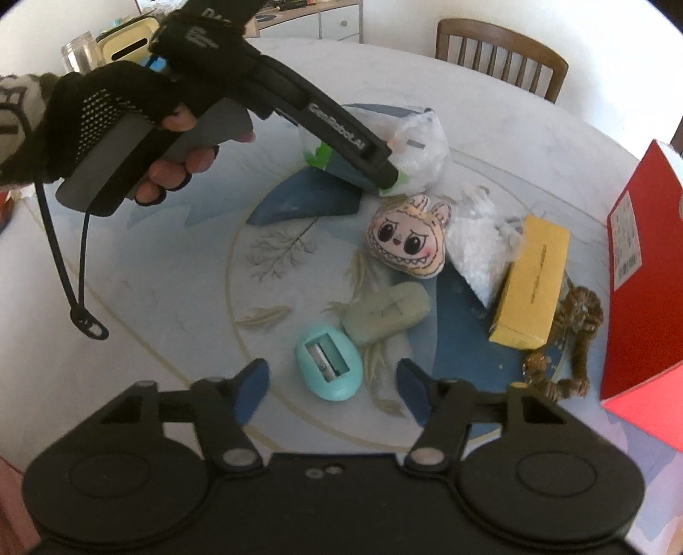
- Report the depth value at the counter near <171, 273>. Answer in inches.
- The camera is 8.1 in from the counter near <171, 273>.
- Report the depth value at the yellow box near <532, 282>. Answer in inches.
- The camera is 5.8 in from the yellow box near <532, 282>.
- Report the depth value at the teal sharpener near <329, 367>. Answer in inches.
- The camera is 6.0 in from the teal sharpener near <329, 367>.
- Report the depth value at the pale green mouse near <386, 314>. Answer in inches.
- The camera is 6.6 in from the pale green mouse near <386, 314>.
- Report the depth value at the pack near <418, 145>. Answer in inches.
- The camera is 8.1 in from the pack near <418, 145>.
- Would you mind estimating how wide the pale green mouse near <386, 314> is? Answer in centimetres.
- 2.7 cm, roughly.
